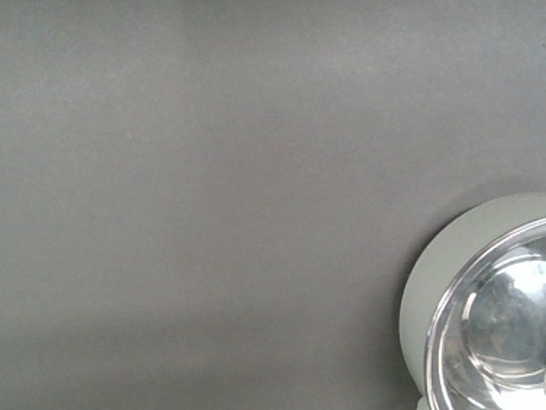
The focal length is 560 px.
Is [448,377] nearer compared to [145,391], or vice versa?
[448,377]

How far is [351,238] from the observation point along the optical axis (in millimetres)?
562

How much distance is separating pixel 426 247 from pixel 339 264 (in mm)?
89

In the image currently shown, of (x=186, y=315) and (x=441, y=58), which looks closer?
(x=441, y=58)

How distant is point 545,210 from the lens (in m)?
0.454

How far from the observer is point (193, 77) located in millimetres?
553

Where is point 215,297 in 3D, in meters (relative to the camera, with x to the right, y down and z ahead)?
(-0.060, 0.096, 0.575)

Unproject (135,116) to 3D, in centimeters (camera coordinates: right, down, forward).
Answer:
(-13.3, -8.5, 55.9)

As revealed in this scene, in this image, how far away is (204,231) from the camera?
56.8 centimetres

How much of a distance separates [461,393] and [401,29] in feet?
1.136

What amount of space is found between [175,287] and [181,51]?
23.2cm

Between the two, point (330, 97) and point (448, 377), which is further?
point (330, 97)

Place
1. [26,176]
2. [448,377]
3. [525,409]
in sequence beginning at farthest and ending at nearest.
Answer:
1. [26,176]
2. [525,409]
3. [448,377]

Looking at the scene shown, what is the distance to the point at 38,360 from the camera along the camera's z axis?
1.939 feet

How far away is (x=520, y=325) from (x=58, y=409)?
489 millimetres

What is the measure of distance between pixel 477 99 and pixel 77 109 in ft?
1.267

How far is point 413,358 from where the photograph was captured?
0.502 m

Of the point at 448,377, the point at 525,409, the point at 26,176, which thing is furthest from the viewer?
the point at 26,176

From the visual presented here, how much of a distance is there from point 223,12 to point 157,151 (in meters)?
0.145

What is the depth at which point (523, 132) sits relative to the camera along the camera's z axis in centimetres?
54.3

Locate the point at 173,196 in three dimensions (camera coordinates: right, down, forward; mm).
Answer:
(-99, -8, 566)

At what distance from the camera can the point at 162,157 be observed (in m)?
0.562

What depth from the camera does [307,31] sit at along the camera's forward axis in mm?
543
